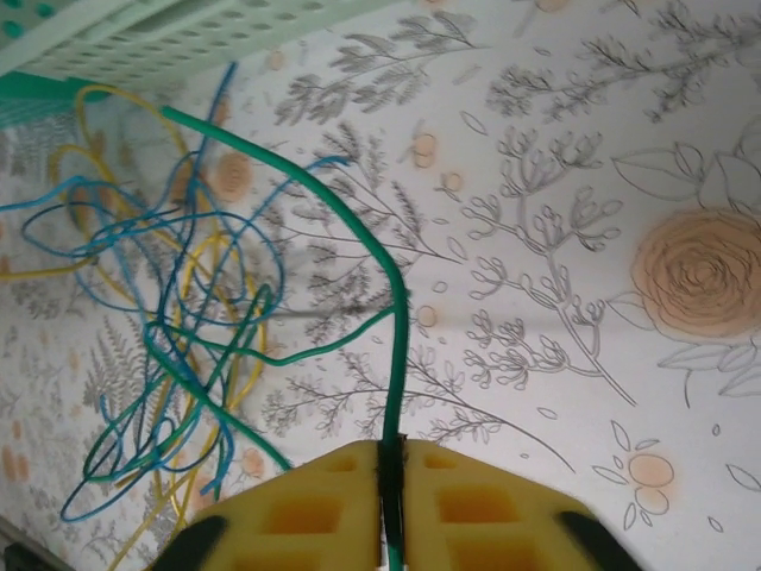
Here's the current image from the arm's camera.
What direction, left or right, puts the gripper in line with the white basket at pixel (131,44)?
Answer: left
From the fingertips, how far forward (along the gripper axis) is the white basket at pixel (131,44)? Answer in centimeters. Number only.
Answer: 17.4
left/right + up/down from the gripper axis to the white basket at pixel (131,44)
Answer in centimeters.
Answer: 11.8 left, 8.3 up
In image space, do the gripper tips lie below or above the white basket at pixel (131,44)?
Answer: below
